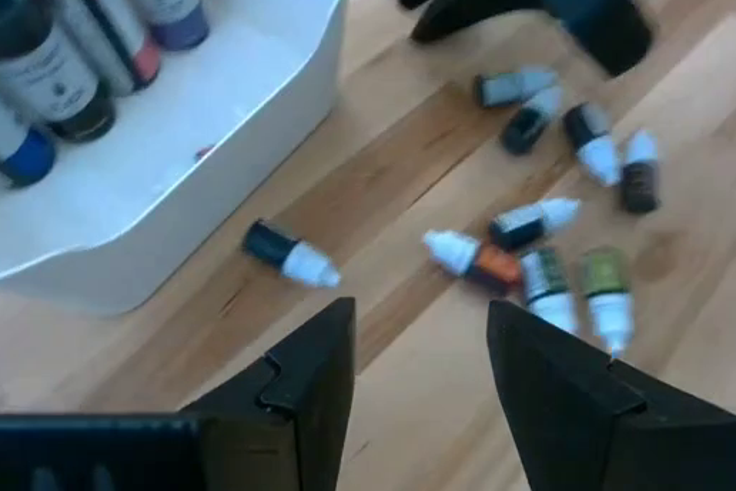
Judging by the photo, is the white cap at pixel (455, 246) left of the gripper fingertips or right of them?
Answer:
right
Moving forward 10 inches, would the gripper's fingertips stop short of the white cap at pixel (455, 246)?
Answer:
nope
